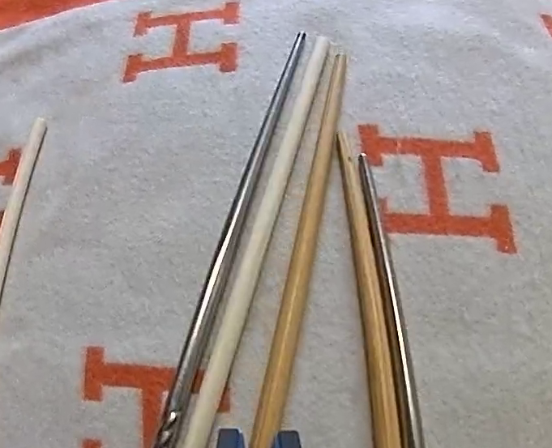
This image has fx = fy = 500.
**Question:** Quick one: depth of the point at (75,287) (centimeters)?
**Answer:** 15.1 centimeters

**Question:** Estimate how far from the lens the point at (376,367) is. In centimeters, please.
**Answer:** 12.6 centimeters

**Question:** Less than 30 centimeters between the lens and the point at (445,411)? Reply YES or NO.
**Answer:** YES

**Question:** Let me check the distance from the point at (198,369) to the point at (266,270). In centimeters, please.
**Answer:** 3.5 centimeters

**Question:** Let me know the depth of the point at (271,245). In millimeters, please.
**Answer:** 148 millimeters

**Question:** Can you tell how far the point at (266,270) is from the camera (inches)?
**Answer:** 5.7 inches

